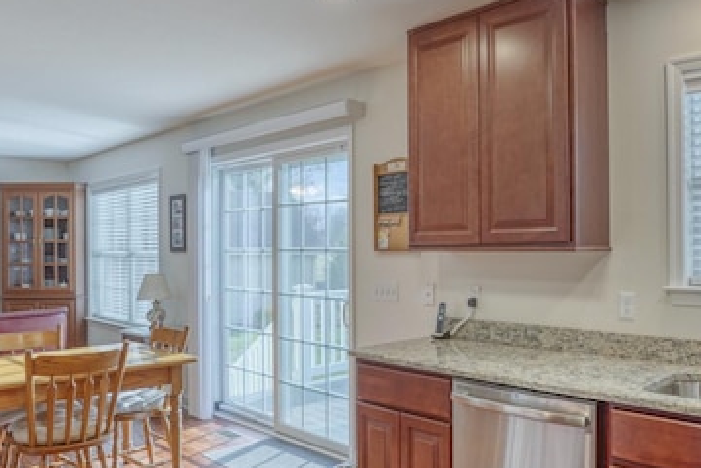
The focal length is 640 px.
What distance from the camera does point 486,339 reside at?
315 centimetres

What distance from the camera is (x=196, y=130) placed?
5346 mm

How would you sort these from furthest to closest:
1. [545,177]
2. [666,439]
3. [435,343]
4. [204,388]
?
[204,388] → [435,343] → [545,177] → [666,439]

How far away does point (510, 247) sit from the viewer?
270 centimetres

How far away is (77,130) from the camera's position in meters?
5.87

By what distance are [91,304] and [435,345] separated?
5.37 meters

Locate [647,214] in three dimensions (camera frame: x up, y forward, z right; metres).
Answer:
(0.08, 2.57, 1.25)

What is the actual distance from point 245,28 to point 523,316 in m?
1.93

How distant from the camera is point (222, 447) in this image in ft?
14.5

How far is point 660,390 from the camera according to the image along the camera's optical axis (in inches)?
86.2

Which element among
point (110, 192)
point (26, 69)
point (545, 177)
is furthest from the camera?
point (110, 192)

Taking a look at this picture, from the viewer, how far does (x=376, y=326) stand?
148 inches

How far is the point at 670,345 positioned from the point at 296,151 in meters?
2.73

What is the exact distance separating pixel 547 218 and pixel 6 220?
21.5 ft

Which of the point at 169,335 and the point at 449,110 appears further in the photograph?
the point at 169,335

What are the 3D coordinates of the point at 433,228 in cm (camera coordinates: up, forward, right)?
(3, 303, 40)

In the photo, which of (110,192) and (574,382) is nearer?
(574,382)

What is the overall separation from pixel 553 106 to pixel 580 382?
1.10 metres

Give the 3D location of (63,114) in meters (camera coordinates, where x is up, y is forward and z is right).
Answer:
(0.91, 5.22, -2.17)

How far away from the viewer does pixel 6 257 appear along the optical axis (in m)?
7.37

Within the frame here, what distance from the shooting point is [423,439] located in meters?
2.65

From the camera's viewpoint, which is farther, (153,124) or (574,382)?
(153,124)

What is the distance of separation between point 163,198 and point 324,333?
2.35m
